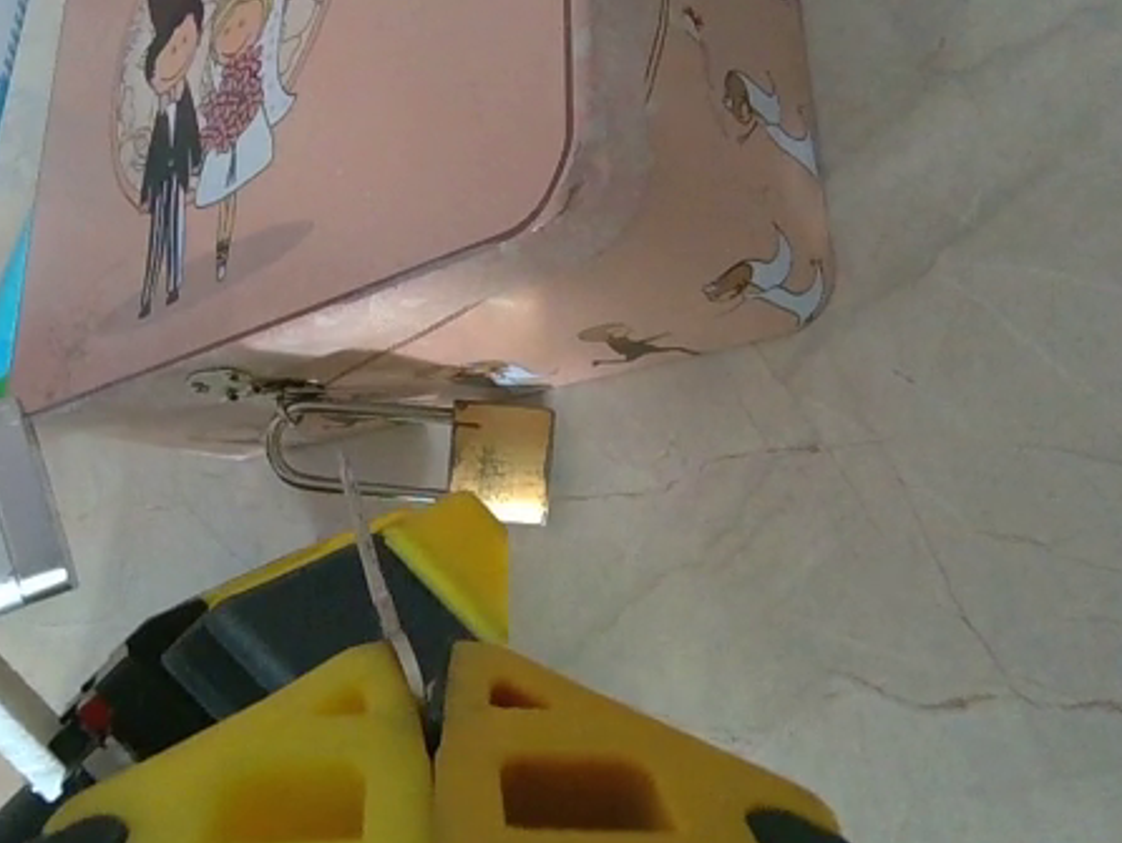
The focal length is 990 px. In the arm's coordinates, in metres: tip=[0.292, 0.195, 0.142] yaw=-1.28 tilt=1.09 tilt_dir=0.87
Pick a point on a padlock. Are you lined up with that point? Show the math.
Padlock: pixel (491, 454)
Spot straight below the gripper: (958, 709)
Error right in the image ≈ -0.094 m
Error up in the image ≈ 0.064 m
Image right, in the arm's axes = (cos(yaw), sin(yaw)) = (cos(-1.28), sin(-1.28)) = (0.287, -0.958)
Image up, in the arm's axes = (-sin(yaw), cos(yaw)) = (0.958, 0.287)
Move = error right * image right + error up * image up = -0.094 * (0.287, -0.958) + 0.064 * (0.958, 0.287) = (0.034, 0.108) m
New position = tip + move = (0.292, 0.195) + (0.034, 0.108) = (0.326, 0.303) m
Length of the move = sqrt(0.034^2 + 0.108^2) = 0.113 m
Lined up (within 0.02 m)? 0.113 >= 0.02, so no
